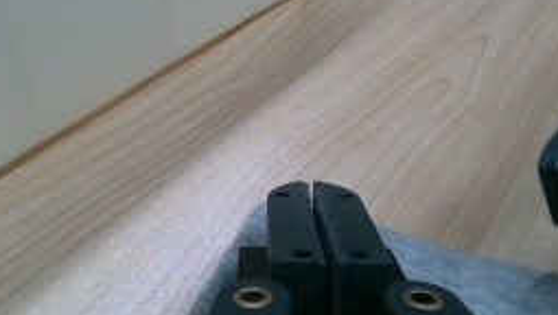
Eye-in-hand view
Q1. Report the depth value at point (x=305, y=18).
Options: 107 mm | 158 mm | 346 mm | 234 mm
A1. 234 mm

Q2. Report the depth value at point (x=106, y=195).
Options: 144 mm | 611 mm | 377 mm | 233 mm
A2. 144 mm

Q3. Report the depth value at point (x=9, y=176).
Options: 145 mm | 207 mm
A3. 145 mm

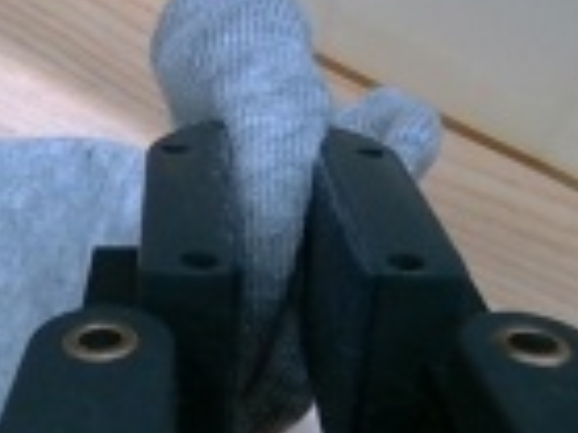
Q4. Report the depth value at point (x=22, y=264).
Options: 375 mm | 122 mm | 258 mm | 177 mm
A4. 177 mm

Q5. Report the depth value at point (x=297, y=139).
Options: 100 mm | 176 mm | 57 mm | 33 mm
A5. 100 mm

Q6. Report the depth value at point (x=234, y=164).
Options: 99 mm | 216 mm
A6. 99 mm

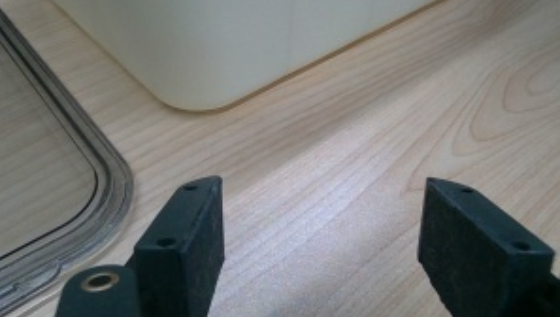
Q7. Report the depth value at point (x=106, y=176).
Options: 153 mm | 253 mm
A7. 153 mm

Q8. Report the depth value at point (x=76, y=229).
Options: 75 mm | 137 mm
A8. 137 mm

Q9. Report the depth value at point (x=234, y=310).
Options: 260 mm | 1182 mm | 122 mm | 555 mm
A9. 122 mm

